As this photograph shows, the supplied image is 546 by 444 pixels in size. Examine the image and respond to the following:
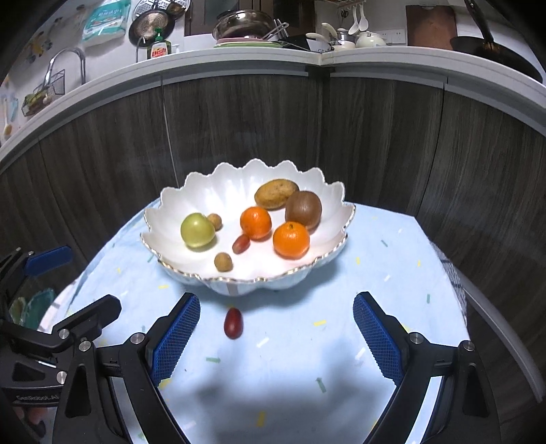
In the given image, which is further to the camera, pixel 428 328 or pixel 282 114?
pixel 282 114

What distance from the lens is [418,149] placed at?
31.6cm

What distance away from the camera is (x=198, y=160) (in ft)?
1.651

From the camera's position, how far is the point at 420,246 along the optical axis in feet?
0.912

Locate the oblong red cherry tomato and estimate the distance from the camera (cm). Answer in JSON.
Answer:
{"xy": [233, 322], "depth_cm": 19.0}

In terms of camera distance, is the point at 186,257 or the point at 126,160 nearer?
the point at 186,257

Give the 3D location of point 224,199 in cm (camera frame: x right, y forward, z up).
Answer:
(-9.4, 36.8, 6.5)

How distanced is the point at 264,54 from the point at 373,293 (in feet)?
1.848

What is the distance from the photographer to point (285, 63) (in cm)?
42.8

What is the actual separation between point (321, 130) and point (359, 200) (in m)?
0.258

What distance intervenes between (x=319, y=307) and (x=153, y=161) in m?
0.505

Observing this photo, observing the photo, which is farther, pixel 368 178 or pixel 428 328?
pixel 368 178

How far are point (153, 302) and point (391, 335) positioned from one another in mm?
249

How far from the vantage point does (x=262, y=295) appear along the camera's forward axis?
232mm

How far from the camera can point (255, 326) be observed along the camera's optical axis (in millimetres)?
201

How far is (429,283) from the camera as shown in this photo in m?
0.222

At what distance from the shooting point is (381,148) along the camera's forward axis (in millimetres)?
408

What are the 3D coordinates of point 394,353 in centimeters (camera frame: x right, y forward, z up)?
(4.5, 6.2, -4.5)
